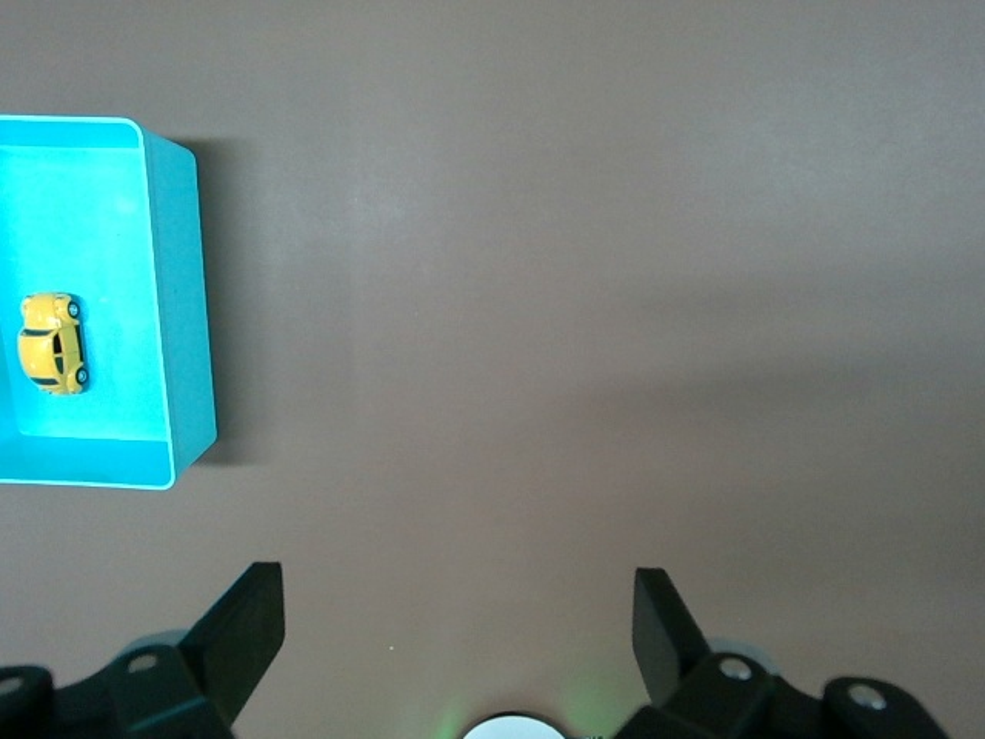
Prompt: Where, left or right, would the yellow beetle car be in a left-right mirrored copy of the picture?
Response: right

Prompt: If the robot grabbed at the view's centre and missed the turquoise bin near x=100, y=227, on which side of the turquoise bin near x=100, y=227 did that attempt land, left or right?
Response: right

